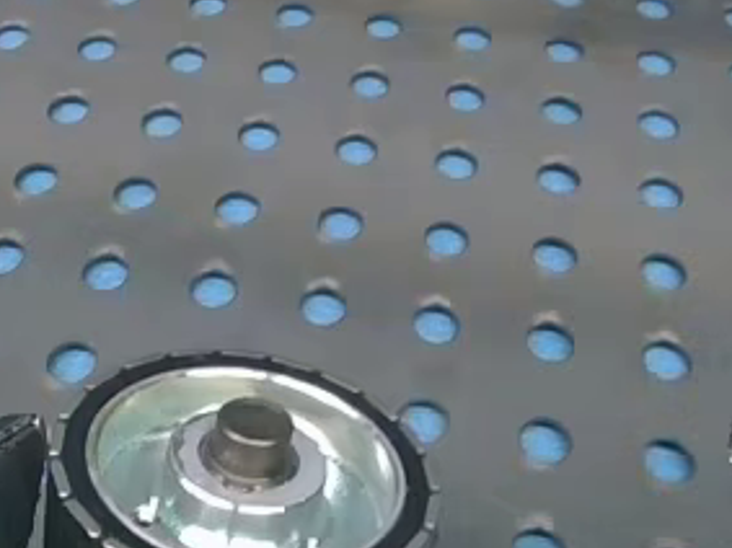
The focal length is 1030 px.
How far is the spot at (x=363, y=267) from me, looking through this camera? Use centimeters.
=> 16.3 cm
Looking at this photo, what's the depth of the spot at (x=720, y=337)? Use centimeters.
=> 16.3 cm
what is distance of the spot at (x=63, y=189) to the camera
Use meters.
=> 0.168 m
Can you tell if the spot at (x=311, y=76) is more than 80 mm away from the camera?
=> yes
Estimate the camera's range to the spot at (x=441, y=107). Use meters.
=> 0.191 m
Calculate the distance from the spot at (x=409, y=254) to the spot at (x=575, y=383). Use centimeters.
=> 3.3 cm
